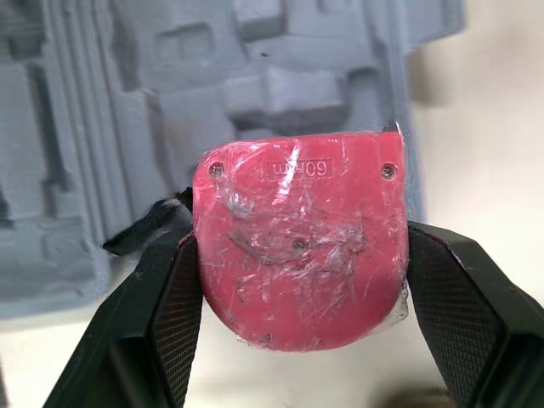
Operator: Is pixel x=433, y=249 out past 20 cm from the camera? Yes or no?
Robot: No.
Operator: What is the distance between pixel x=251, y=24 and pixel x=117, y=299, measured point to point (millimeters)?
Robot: Estimated: 119 mm.
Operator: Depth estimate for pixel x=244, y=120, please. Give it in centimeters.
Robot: It's about 14.0 cm away.
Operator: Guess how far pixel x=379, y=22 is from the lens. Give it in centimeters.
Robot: Depth: 12.8 cm.
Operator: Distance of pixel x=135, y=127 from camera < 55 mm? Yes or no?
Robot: No.
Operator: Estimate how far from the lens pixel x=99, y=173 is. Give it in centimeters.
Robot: I'd say 13.3 cm.
